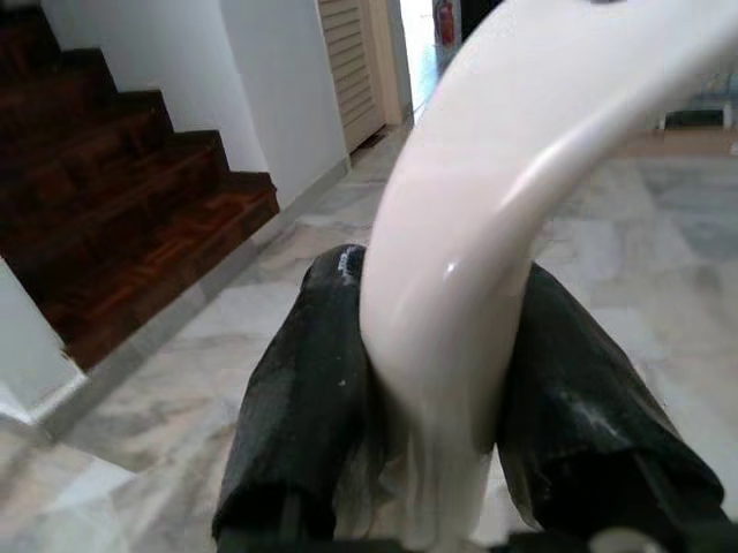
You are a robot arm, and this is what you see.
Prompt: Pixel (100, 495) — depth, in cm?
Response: 97.2 centimetres

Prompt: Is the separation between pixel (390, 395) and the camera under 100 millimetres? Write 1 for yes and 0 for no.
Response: 1

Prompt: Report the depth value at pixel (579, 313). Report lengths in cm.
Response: 7.3 centimetres

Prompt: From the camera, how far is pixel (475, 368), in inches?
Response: 2.4 inches

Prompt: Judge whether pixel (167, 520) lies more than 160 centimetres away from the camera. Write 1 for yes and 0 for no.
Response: 0

